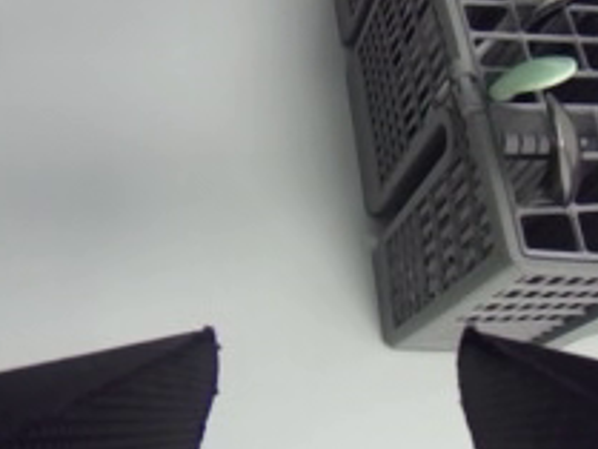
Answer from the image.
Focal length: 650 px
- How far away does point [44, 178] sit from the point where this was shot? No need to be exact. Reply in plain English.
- It's roughly 276mm from the lens.
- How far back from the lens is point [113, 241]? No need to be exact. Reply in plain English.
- It's 271mm away.
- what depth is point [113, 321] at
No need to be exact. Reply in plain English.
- 257mm.
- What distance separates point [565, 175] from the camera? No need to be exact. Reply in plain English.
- About 186mm.
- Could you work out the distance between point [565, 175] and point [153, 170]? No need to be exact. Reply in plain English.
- About 180mm apart.
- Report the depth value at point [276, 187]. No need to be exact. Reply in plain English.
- 297mm.
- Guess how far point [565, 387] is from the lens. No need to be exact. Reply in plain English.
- I'd say 68mm.
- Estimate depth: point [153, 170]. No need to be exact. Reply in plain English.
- Estimated at 289mm.
